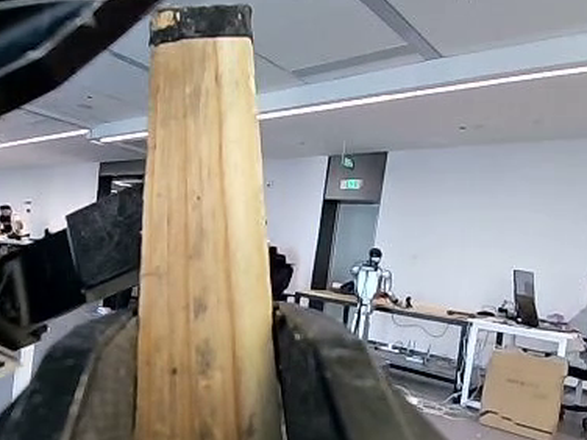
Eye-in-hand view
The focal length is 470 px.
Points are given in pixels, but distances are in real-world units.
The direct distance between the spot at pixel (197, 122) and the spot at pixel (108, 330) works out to 0.050 metres.
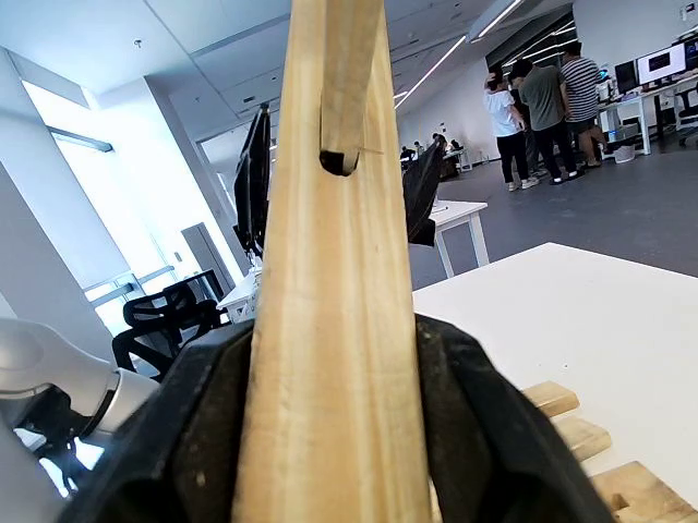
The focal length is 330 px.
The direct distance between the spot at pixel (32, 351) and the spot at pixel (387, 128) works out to 0.319 metres.
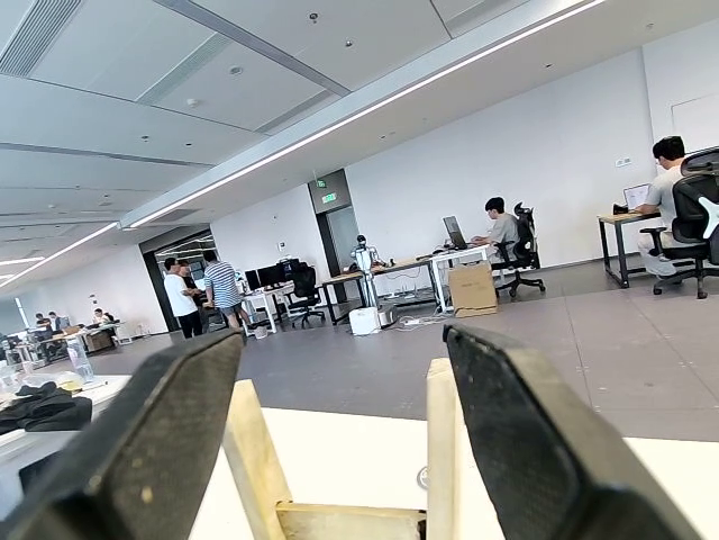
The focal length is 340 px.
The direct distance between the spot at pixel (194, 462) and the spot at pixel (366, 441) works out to 0.446 metres.
